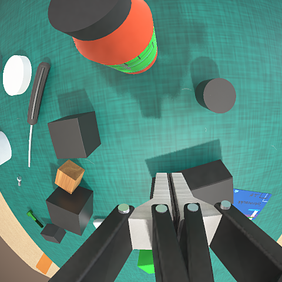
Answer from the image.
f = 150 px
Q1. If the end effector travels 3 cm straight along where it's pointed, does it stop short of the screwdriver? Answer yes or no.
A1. yes

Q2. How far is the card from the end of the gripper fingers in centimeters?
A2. Estimated at 16.2 cm.

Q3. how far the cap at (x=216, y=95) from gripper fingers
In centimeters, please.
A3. The gap is 7.6 cm.

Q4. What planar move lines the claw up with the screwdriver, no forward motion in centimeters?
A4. Jog 14.1 cm to the left and 6.2 cm up.

